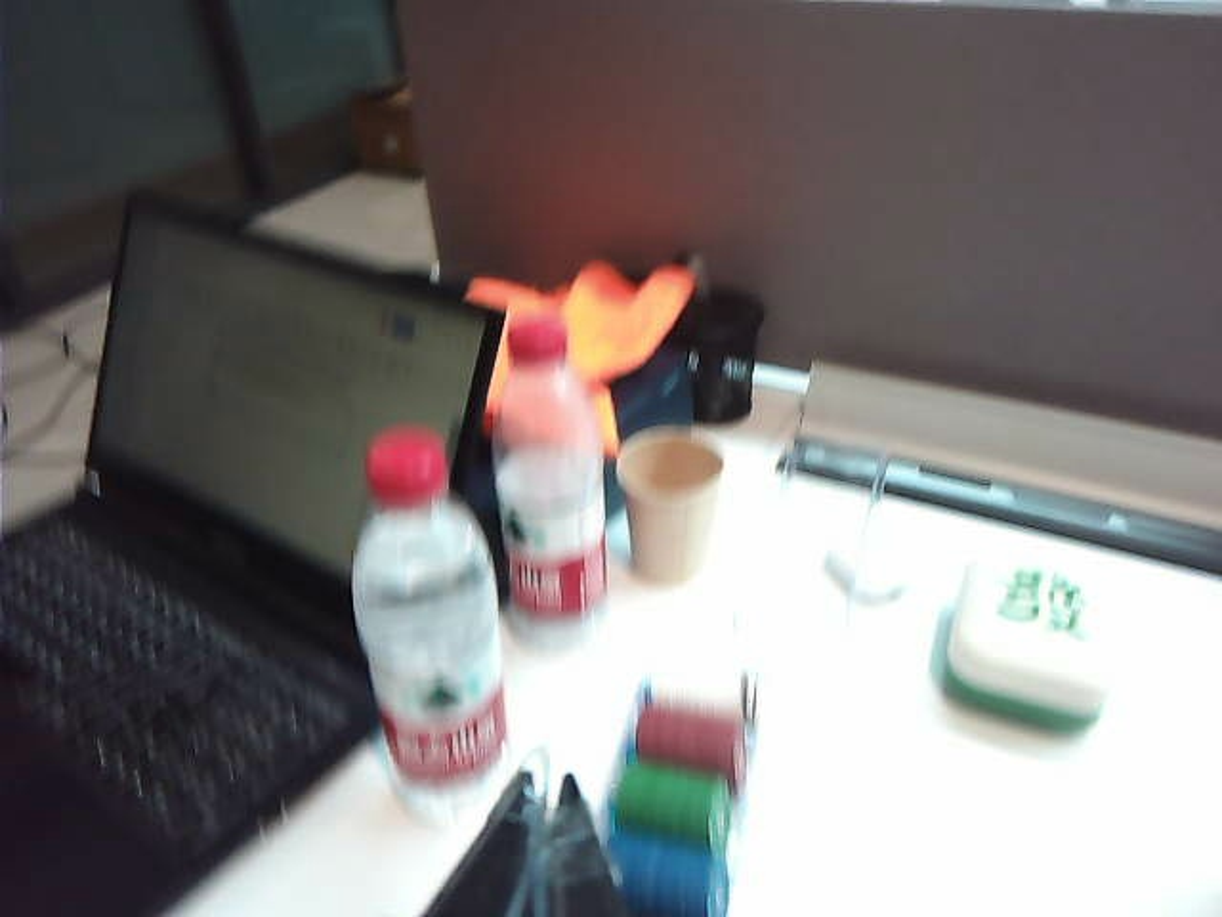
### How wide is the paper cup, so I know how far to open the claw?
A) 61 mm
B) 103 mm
A

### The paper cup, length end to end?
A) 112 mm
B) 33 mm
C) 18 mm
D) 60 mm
A

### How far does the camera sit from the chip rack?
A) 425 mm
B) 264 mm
A

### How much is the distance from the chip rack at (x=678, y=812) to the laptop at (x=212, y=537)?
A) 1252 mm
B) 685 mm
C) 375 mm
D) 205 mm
C

